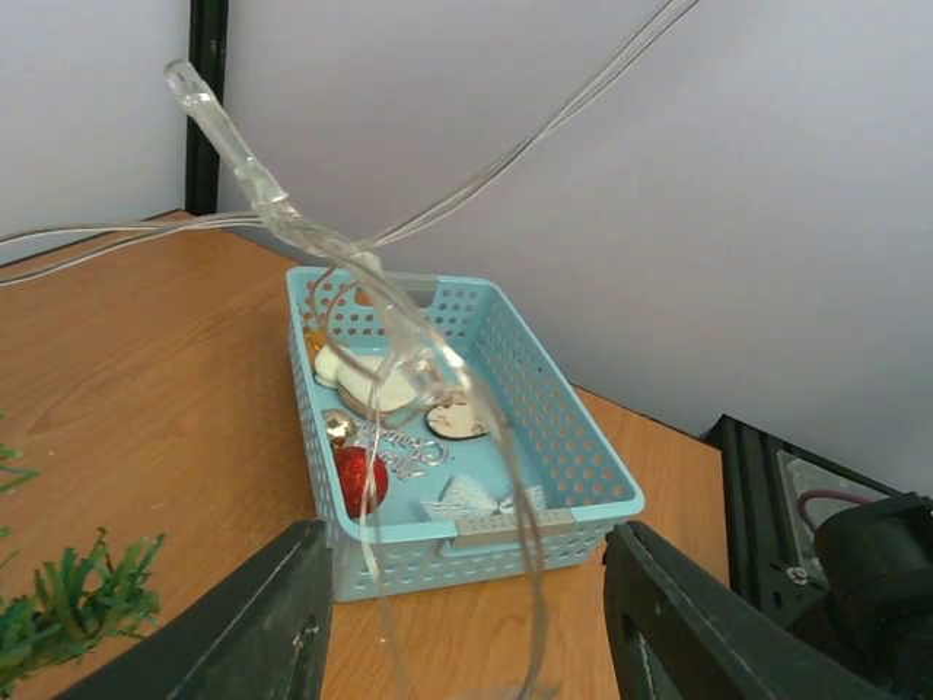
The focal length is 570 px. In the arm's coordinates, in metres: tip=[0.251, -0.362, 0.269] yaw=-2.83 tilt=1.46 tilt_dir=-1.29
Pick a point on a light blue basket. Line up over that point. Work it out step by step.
Light blue basket: at (569, 458)
Spot straight below the gripper: below the picture
Error right in the picture ≈ 0.139 m
Error up in the picture ≈ 0.283 m
Picture right, in the arm's axes = (cos(yaw), sin(yaw)) = (cos(-2.83), sin(-2.83)) = (-0.952, -0.307)
Picture up, in the arm's axes = (-sin(yaw), cos(yaw)) = (0.307, -0.952)
Move = error right × picture right + error up × picture up = 0.139 × (-0.952, -0.307) + 0.283 × (0.307, -0.952) = (-0.045, -0.312) m
Goal = tip + move = (0.251, -0.362) + (-0.045, -0.312) = (0.206, -0.674) m
Distance to move = √((-0.045)² + (-0.312)²) = 0.315 m
Already lined up (within 0.02 m)? 0.315 ≥ 0.02, so no
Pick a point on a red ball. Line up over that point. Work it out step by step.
Red ball: at (352, 458)
Spot straight below the gripper: below the picture
Error right in the picture ≈ -0.027 m
Error up in the picture ≈ 0.233 m
Picture right, in the arm's axes = (cos(yaw), sin(yaw)) = (cos(-2.83), sin(-2.83)) = (-0.952, -0.307)
Picture up, in the arm's axes = (-sin(yaw), cos(yaw)) = (0.307, -0.952)
Move = error right × picture right + error up × picture up = -0.027 × (-0.952, -0.307) + 0.233 × (0.307, -0.952) = (0.097, -0.214) m
Goal = tip + move = (0.251, -0.362) + (0.097, -0.214) = (0.348, -0.576) m
Distance to move = √(0.097² + (-0.214)²) = 0.235 m
Already lined up (within 0.02 m)? 0.235 ≥ 0.02, so no
